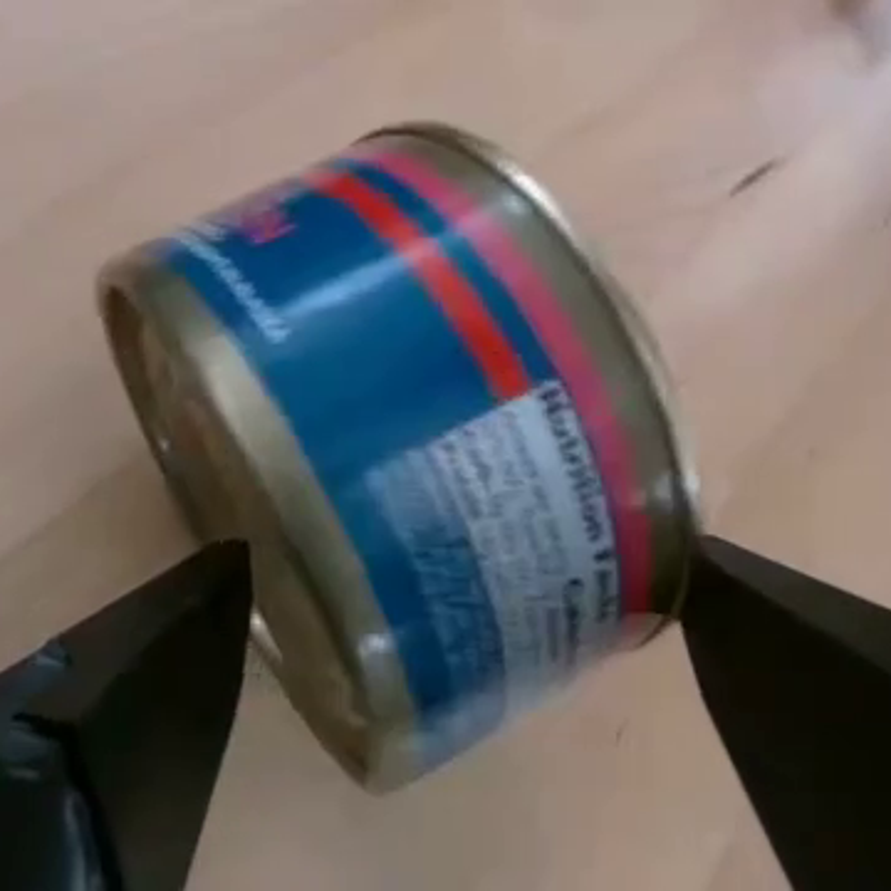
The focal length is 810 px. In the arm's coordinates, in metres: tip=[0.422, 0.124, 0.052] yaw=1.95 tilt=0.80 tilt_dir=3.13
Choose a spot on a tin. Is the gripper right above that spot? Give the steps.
Tin: pixel (387, 357)
Where the gripper would land: (455, 582)
Gap right in the picture ≈ -0.022 m
Gap up in the picture ≈ 0.015 m
Picture right, in the arm's axes = (cos(yaw), sin(yaw)) = (cos(1.95), sin(1.95)) = (-0.370, 0.929)
Picture up, in the arm's axes = (-sin(yaw), cos(yaw)) = (-0.929, -0.370)
Move = gap right × picture right + gap up × picture up = -0.022 × (-0.370, 0.929) + 0.015 × (-0.929, -0.370) = (-0.006, -0.026) m
New position = tip + move = (0.422, 0.124) + (-0.006, -0.026) = (0.416, 0.098) m
Length of the move = √((-0.006)² + (-0.026)²) = 0.027 m
Lined up (within 0.02 m)? 0.027 ≥ 0.02, so no
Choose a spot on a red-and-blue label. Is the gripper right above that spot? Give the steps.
Red-and-blue label: pixel (374, 293)
Where the gripper would land: (455, 582)
Gap right in the picture ≈ -0.023 m
Gap up in the picture ≈ 0.022 m
Picture right, in the arm's axes = (cos(yaw), sin(yaw)) = (cos(1.95), sin(1.95)) = (-0.370, 0.929)
Picture up, in the arm's axes = (-sin(yaw), cos(yaw)) = (-0.929, -0.370)
Move = gap right × picture right + gap up × picture up = -0.023 × (-0.370, 0.929) + 0.022 × (-0.929, -0.370) = (-0.012, -0.030) m
New position = tip + move = (0.422, 0.124) + (-0.012, -0.030) = (0.410, 0.094) m
Length of the move = √((-0.012)² + (-0.030)²) = 0.032 m
Lined up (within 0.02 m)? 0.032 ≥ 0.02, so no
